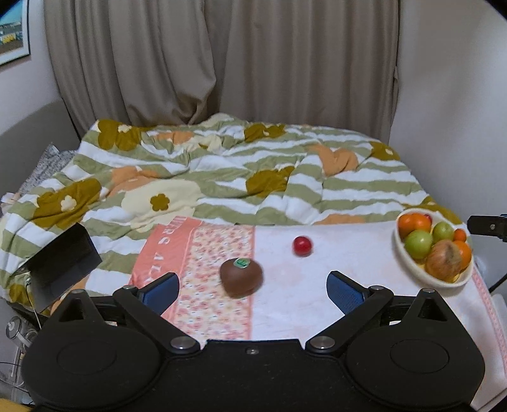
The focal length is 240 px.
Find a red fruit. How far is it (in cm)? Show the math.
Position in the image: (301, 245)
Edges: (302, 236), (302, 256)
Apparent span = 256 − 236 = 20 px
True span ≈ 3.3 cm
Distance = focal length × true span ÷ apparent span = 240 × 3.3 ÷ 20 = 39.6 cm
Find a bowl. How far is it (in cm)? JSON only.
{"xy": [416, 269], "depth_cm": 31.6}
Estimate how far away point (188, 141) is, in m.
1.02
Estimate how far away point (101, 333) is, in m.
0.06
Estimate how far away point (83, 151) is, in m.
0.86
